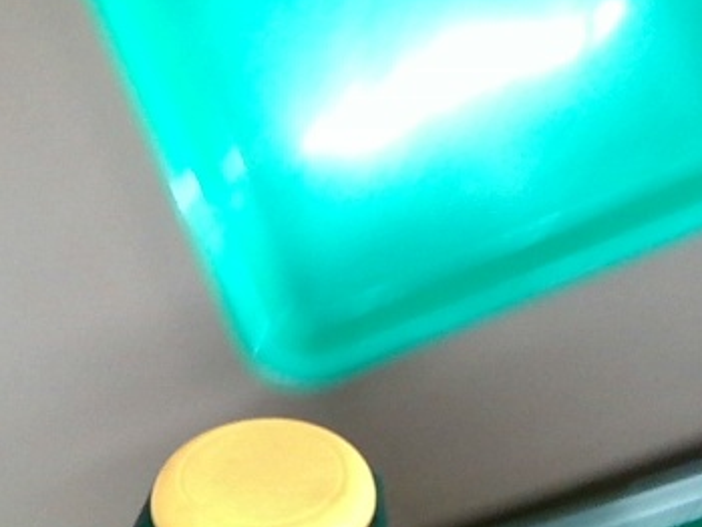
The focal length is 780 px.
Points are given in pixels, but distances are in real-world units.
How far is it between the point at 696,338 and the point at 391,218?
13.3cm

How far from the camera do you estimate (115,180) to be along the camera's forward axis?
1.097 ft

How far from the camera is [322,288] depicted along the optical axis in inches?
13.01

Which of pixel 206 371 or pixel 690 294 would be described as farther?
pixel 206 371

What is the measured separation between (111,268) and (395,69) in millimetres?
149

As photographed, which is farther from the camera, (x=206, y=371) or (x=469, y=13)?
(x=206, y=371)

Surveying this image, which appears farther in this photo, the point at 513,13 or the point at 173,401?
the point at 173,401

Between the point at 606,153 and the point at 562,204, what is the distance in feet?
0.087

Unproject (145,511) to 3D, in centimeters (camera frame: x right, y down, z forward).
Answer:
(-3.7, 4.5, 14.0)

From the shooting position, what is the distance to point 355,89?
12.68 inches

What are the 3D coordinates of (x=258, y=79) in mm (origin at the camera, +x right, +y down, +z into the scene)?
(-39, -78, 325)

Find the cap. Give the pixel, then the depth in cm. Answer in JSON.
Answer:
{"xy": [266, 497], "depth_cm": 12.9}

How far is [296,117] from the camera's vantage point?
32.5 centimetres

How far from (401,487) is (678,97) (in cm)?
19.7

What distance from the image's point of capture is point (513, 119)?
317 millimetres

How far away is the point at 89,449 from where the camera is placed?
34.9 cm

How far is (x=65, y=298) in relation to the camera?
0.342m

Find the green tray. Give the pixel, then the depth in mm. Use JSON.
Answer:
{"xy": [441, 53], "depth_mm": 317}

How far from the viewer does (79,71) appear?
13.02 inches
